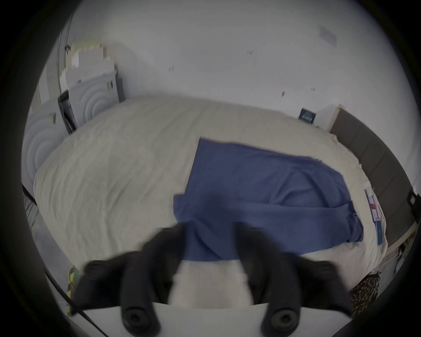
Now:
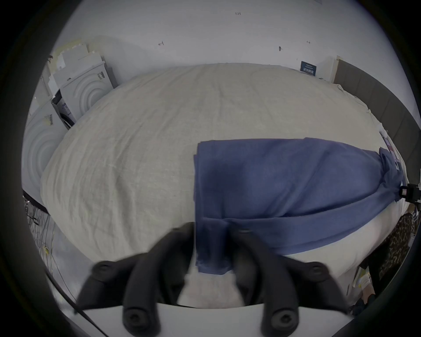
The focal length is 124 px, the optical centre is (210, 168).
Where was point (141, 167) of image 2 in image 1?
[127, 227]
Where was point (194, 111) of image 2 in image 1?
[176, 180]
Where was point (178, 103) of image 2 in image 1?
[165, 162]
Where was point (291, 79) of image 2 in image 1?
[284, 135]
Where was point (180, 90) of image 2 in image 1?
[171, 142]
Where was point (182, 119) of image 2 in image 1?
[165, 187]
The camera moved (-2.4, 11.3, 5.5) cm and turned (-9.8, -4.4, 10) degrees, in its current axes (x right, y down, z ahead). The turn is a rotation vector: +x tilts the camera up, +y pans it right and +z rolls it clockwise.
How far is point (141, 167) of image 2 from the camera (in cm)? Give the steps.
In image 1: (127, 227)
Lens distortion: too large to triangulate
Depth ≈ 17.8 cm
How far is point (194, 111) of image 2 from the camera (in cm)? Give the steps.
In image 1: (176, 180)
Lens distortion: too large to triangulate
Depth ≈ 25.1 cm
